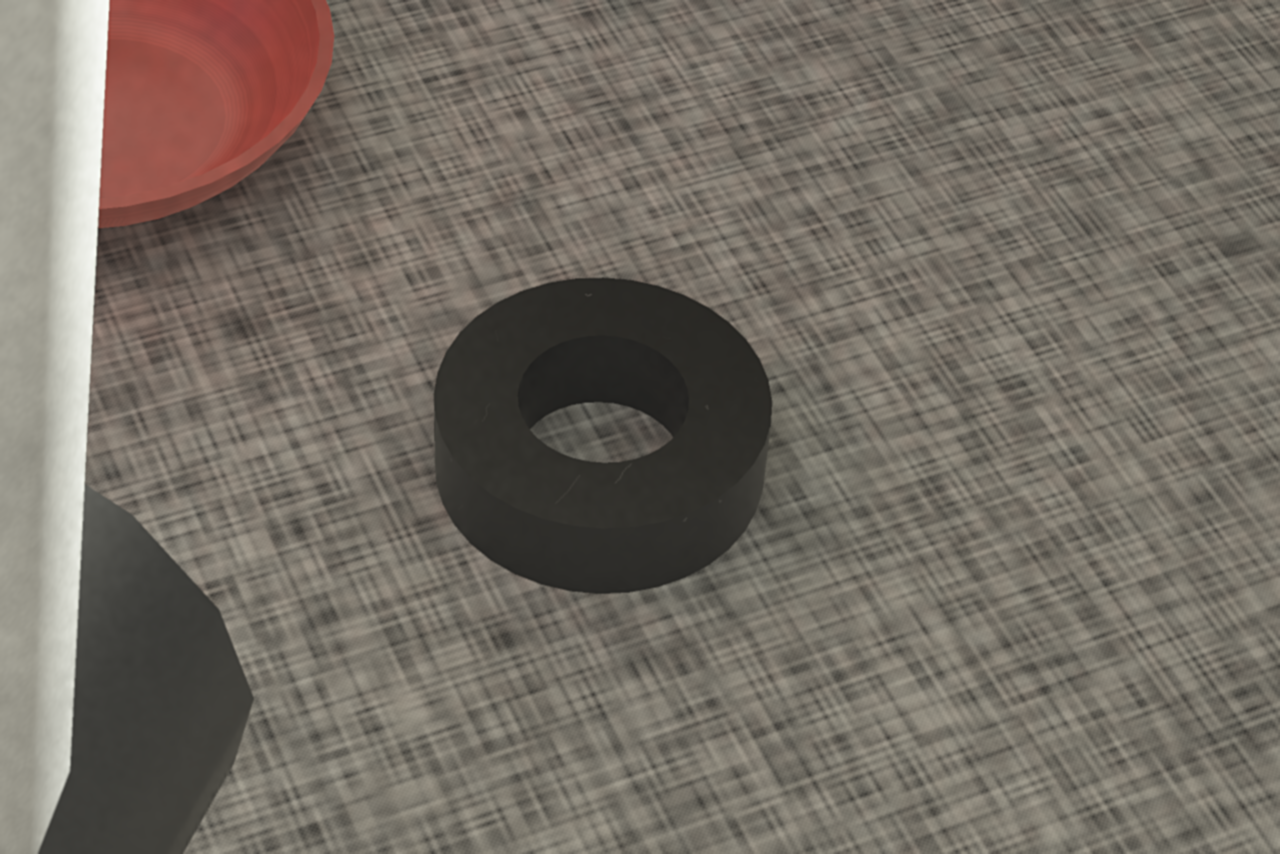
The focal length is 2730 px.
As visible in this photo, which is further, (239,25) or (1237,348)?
(239,25)

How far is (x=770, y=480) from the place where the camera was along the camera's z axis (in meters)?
0.52

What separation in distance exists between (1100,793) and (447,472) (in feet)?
0.43

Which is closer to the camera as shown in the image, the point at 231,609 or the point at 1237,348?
the point at 231,609

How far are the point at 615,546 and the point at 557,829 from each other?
0.05 m

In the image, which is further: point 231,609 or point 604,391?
point 604,391

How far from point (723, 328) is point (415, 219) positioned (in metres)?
0.08

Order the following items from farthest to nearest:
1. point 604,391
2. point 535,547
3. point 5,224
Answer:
1. point 604,391
2. point 535,547
3. point 5,224

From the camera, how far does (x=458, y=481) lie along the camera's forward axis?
50.0 cm

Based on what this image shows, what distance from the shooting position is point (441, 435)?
1.643ft

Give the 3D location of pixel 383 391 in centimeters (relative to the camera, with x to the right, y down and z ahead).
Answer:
(-5.0, -0.7, 53.3)

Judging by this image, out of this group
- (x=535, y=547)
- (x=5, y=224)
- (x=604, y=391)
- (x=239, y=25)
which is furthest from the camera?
(x=239, y=25)

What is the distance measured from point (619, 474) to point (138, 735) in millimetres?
177

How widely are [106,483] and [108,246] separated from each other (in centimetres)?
6.4

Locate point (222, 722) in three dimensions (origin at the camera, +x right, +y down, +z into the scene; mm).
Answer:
(-54, 38, 350)

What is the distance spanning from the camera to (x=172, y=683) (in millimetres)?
337

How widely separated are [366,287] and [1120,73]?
0.586ft

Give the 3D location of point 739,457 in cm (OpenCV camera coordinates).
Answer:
(1.8, 0.6, 50.1)

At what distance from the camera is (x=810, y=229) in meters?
0.57

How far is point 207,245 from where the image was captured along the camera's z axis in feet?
1.83

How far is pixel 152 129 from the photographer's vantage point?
574 mm

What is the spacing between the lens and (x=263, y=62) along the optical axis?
1.905ft

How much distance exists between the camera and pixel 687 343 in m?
0.52
